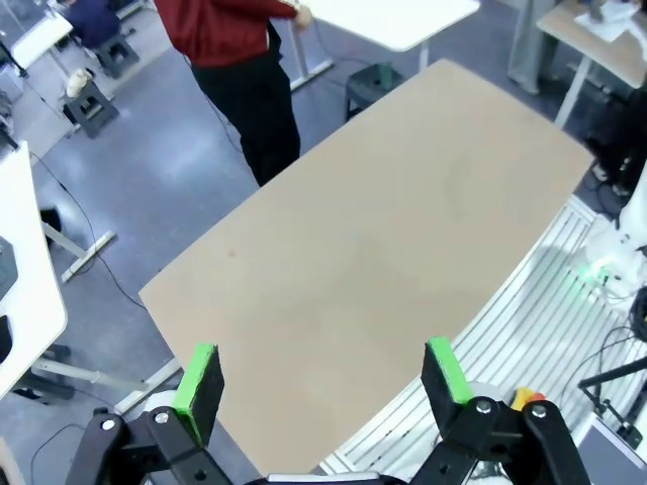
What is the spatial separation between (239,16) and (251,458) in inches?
45.20

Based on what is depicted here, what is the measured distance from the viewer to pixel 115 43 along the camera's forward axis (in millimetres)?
2661

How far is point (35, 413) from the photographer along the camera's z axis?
65.01 inches

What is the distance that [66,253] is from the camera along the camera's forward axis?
213.0cm

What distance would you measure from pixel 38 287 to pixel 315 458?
3.286 feet

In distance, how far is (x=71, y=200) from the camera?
7.665 feet

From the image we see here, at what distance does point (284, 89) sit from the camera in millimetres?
1220

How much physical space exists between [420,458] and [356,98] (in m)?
1.620

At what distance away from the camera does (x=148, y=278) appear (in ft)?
6.337

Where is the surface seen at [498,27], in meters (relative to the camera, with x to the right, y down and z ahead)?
(1.528, -1.912, 2.484)

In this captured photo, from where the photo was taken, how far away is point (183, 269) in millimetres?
879

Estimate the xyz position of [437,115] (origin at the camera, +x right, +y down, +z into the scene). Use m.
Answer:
(0.335, -0.388, 0.977)

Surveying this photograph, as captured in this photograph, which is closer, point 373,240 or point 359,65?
point 373,240

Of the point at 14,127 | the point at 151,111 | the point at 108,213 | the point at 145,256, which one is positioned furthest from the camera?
the point at 14,127

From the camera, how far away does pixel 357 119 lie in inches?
39.73

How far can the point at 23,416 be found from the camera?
1643mm

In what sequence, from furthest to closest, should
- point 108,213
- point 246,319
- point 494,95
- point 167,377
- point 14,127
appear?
point 14,127, point 108,213, point 167,377, point 494,95, point 246,319

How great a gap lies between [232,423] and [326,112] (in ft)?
6.592

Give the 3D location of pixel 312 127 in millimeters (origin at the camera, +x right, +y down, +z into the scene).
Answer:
(-53, -765, 2213)

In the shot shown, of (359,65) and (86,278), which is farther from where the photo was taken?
(359,65)

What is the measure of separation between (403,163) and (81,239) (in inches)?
88.14

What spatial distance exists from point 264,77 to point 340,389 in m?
0.973

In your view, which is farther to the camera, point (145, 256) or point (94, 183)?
point (94, 183)
